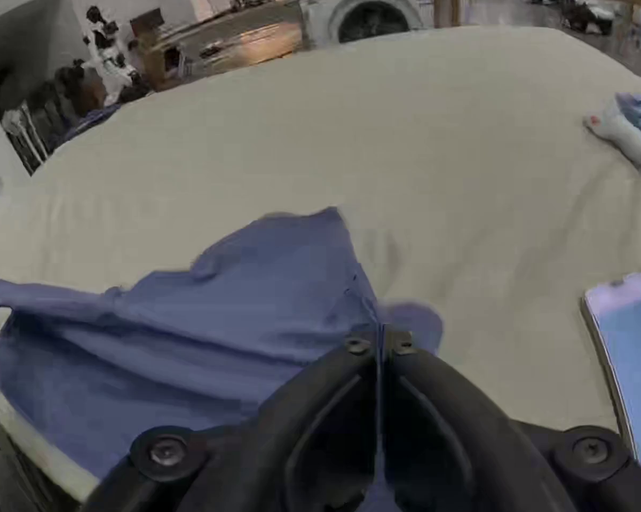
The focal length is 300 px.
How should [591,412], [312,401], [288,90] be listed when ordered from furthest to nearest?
[288,90]
[591,412]
[312,401]

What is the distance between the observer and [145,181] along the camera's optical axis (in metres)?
0.511

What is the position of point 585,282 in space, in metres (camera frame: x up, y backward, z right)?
(-0.035, -0.188, 0.216)

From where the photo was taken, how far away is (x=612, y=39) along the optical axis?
1.775 m

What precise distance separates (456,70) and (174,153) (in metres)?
0.600

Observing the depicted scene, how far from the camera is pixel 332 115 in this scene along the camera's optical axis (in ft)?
1.564

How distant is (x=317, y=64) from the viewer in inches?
27.73

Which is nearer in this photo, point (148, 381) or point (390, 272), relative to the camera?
point (148, 381)

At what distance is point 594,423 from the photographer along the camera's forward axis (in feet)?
0.429

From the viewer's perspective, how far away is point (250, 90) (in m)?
0.692

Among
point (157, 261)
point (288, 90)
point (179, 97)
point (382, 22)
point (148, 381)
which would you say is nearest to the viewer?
point (148, 381)

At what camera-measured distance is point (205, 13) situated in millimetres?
4533

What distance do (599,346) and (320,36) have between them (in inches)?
60.67

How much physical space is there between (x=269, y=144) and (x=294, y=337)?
364 mm

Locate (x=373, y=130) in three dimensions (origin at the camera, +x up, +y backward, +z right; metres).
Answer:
(0.183, -0.411, 0.074)

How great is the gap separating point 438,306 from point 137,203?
0.487 m

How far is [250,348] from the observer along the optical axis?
7.64 inches

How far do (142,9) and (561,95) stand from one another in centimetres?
663.1

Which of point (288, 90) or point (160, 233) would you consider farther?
point (288, 90)

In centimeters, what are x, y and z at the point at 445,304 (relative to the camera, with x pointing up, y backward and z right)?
(-4.2, -22.8, 9.8)

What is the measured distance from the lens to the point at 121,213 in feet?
1.520

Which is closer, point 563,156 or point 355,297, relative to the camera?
point 355,297

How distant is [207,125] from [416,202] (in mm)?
510
